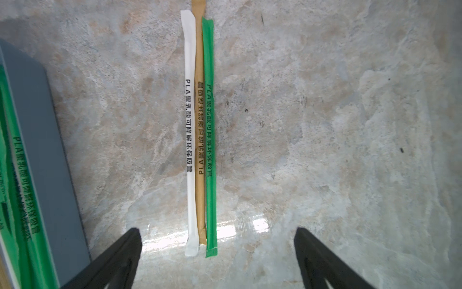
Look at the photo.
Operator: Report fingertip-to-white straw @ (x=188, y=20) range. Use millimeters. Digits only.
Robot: 195
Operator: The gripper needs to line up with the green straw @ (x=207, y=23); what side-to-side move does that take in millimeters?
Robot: left: 19
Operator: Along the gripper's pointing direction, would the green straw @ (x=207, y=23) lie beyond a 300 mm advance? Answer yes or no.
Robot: no
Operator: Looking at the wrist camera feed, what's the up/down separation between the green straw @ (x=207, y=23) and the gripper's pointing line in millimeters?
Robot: up: 119
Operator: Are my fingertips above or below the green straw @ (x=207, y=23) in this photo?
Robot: below
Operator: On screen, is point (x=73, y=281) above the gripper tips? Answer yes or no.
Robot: no
